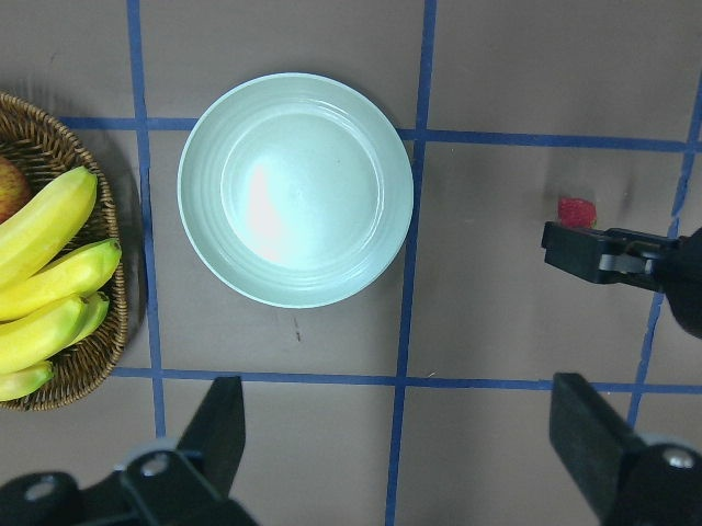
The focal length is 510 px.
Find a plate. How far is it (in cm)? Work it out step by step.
Location: (296, 186)
Edges: (178, 190), (412, 190)
Apparent size = 412 - 178 = 234 px
Real size ≈ 19.6 cm
Depth = focal length · real size / apparent size = 510 · 19.6 / 234 = 42.7 cm
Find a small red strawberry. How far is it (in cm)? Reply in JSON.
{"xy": [576, 213], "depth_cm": 43.7}
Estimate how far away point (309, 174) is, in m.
0.443
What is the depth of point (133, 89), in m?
0.429
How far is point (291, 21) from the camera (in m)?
0.416
